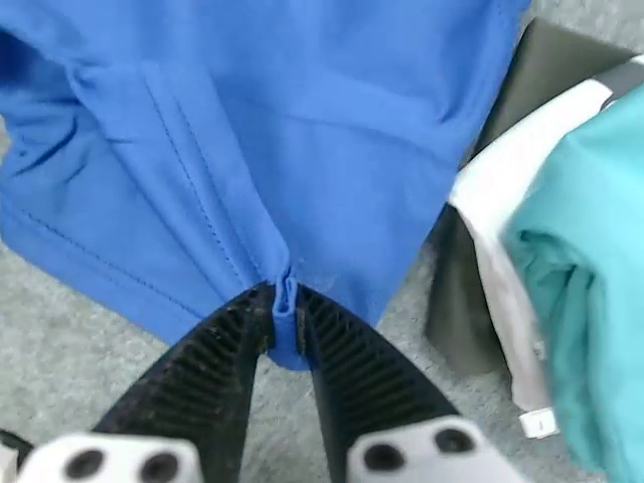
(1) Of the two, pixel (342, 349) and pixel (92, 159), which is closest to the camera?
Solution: pixel (342, 349)
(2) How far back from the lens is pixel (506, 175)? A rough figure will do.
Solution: approximately 18 cm
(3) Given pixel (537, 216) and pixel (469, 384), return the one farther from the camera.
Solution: pixel (469, 384)
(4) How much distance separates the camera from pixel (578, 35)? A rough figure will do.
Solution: approximately 20 cm
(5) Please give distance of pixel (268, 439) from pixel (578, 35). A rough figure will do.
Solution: approximately 23 cm
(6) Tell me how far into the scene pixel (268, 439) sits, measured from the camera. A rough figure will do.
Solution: approximately 22 cm
